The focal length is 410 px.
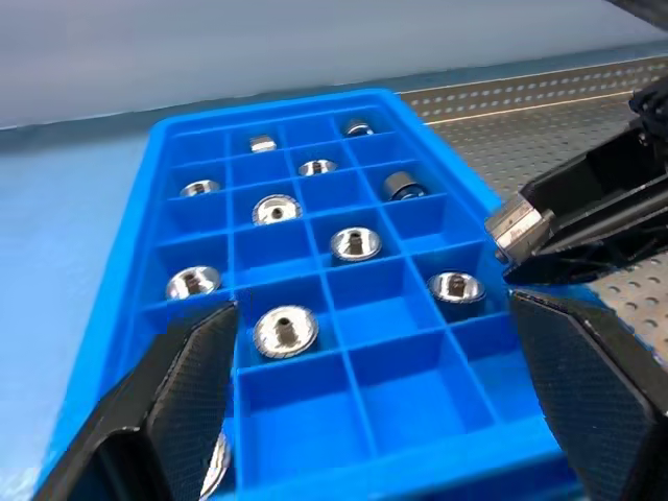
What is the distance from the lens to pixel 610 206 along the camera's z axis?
5.01 inches

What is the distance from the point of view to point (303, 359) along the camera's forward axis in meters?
0.192

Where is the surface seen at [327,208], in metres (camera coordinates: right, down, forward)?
(-0.007, -0.035, 0.330)

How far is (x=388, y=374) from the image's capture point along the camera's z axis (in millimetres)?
210

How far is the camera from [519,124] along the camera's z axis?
1.549ft

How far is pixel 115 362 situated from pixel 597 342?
18.1cm

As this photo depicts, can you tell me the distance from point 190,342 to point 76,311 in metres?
0.247

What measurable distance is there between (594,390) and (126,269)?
0.210 metres

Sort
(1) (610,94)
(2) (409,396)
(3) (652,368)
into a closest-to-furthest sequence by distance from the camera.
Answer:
(3) (652,368)
(2) (409,396)
(1) (610,94)

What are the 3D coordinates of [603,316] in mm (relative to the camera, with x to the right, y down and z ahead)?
(51, 12, 78)

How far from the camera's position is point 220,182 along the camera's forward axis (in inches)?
13.34

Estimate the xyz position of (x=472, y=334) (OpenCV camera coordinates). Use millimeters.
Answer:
(69, 42, 209)

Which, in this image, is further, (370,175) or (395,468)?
(370,175)

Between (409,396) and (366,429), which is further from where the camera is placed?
(409,396)

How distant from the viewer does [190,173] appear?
33.2 centimetres

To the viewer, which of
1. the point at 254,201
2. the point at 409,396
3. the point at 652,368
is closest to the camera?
the point at 652,368

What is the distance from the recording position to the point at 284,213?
0.288 metres

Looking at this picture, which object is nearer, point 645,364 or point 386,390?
point 645,364

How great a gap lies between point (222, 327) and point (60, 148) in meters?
0.488

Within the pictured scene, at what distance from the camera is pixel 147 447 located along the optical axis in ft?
0.199

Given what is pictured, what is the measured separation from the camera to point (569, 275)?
0.464 ft

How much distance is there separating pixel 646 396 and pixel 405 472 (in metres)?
0.091

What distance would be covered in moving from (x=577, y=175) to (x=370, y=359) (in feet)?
0.389
